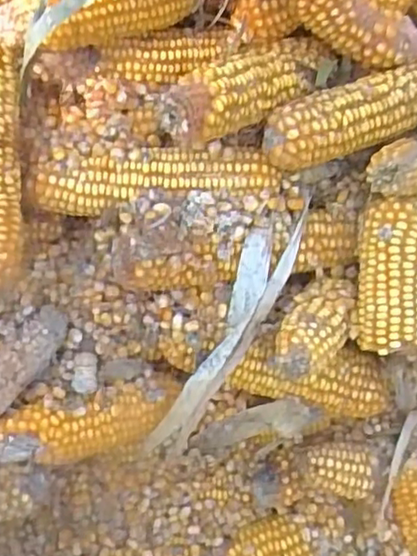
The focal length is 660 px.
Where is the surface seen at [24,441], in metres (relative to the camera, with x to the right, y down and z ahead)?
(-0.126, 0.112, 0.455)

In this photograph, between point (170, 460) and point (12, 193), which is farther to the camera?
point (170, 460)

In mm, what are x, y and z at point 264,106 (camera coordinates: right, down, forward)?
(38, -117, 453)

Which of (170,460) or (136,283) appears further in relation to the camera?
(170,460)

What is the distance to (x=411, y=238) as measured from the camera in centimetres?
44.4

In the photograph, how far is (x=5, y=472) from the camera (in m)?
0.46

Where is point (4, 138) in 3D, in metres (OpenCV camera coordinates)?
(-0.130, -0.089, 0.427)

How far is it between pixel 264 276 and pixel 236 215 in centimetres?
4.7

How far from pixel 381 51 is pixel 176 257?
0.21 meters

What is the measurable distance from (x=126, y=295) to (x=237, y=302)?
8.3 cm

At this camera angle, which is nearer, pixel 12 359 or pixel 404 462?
pixel 12 359

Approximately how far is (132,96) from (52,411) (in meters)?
0.23

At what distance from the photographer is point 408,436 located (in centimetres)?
50.8

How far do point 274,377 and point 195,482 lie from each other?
0.428 ft

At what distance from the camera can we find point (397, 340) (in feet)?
1.46

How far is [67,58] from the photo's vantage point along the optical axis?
1.494ft

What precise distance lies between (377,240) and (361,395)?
0.12 metres

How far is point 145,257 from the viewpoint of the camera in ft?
1.46

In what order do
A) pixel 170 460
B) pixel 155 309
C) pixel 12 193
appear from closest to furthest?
pixel 12 193
pixel 155 309
pixel 170 460

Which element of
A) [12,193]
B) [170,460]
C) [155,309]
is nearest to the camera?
[12,193]

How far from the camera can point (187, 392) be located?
46.2cm

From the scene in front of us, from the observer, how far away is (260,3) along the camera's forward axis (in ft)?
1.55

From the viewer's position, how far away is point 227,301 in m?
0.47
